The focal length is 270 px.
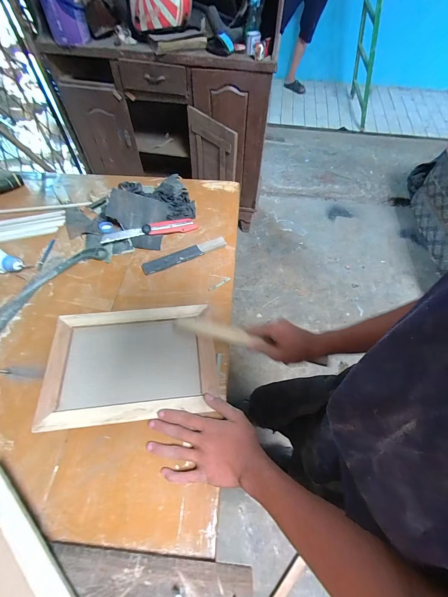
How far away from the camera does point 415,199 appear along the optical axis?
1716 millimetres

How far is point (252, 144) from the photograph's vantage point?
4.332 feet

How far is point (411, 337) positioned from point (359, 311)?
1.39 metres

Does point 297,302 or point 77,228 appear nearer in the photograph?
point 77,228

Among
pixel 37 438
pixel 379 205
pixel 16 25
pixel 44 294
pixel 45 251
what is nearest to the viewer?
pixel 37 438

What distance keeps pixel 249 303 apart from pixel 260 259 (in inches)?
13.29

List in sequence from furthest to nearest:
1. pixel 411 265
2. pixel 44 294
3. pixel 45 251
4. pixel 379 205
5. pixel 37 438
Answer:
1. pixel 379 205
2. pixel 411 265
3. pixel 45 251
4. pixel 44 294
5. pixel 37 438

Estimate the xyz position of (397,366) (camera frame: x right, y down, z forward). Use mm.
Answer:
(157, 61, 244)

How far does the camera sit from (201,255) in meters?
0.64

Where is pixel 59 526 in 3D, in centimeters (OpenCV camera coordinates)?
(-22.7, 31.6, 37.4)

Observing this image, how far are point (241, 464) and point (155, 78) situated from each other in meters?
1.37

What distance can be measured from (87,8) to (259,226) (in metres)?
1.28

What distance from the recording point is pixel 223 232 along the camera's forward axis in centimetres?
69.2

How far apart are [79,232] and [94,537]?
0.60m

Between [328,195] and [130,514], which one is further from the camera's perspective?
[328,195]

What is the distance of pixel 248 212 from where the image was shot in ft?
5.43

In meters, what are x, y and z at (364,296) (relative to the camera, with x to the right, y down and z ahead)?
(0.805, -0.010, 1.555)

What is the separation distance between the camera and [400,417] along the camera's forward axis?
0.740 ft

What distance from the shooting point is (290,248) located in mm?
1756

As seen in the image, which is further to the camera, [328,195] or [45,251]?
[328,195]

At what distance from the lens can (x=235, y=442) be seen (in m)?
0.41

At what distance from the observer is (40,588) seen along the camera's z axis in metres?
0.33

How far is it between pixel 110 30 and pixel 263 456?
5.069ft
